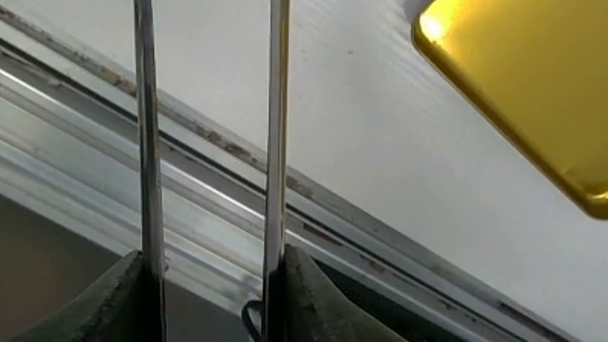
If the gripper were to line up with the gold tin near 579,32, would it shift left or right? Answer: Right
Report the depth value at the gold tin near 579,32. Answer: 11.4 inches
